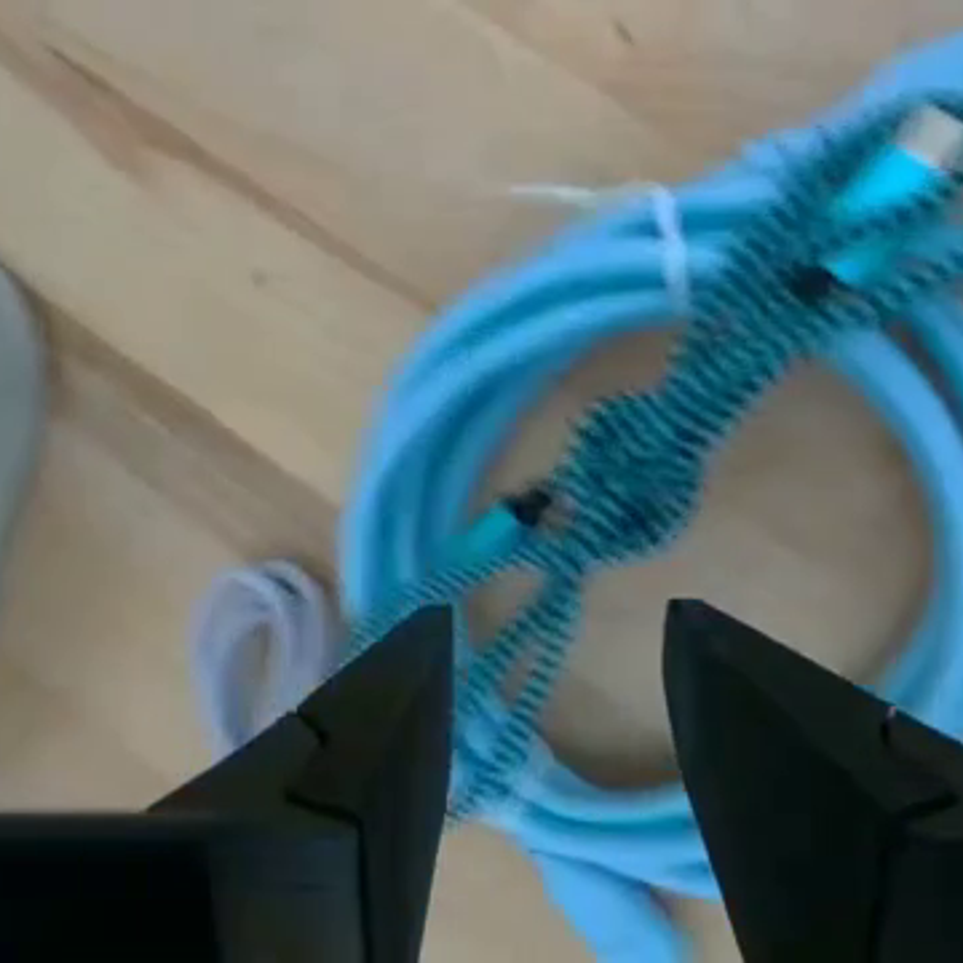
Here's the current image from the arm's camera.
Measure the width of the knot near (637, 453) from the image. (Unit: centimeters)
About 2.0 centimetres.
